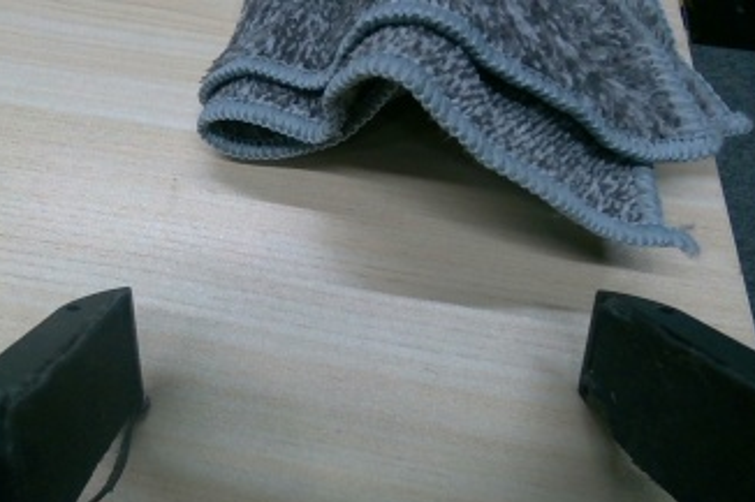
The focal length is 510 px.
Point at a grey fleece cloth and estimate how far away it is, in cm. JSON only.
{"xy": [556, 84], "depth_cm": 10.1}
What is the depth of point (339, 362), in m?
0.103
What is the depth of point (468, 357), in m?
0.103
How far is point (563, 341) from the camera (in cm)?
10.5
